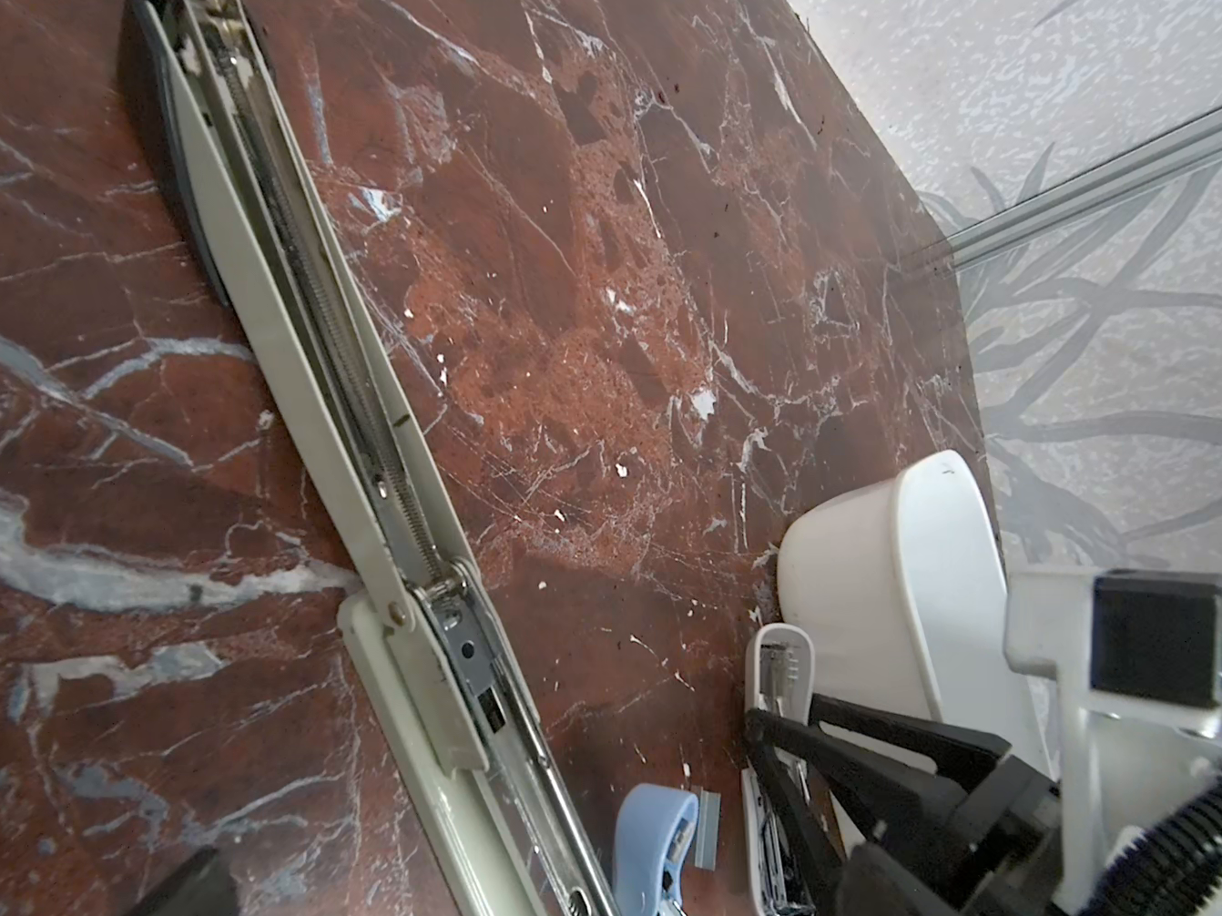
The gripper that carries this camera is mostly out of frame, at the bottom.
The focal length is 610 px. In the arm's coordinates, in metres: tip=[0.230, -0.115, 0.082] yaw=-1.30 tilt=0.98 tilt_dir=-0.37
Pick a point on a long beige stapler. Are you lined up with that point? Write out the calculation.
Long beige stapler: pixel (346, 397)
Going straight down, the gripper lands at: (323, 826)
Offset right in the image ≈ -0.013 m, after correcting for the viewing angle (in raw pixels, the point is right of the landing spot)
Offset up in the image ≈ 0.091 m
Image right, in the arm's axes = (cos(yaw), sin(yaw)) = (cos(-1.30), sin(-1.30)) = (0.267, -0.964)
Image up, in the arm's axes = (-sin(yaw), cos(yaw)) = (0.964, 0.267)
Move = offset right × image right + offset up × image up = -0.013 × (0.267, -0.964) + 0.091 × (0.964, 0.267) = (0.084, 0.037) m
Goal = tip + move = (0.230, -0.115) + (0.084, 0.037) = (0.314, -0.078) m
Length of the move = √(0.084² + 0.037²) = 0.092 m
Lined up (within 0.02 m)? 0.092 ≥ 0.02, so no
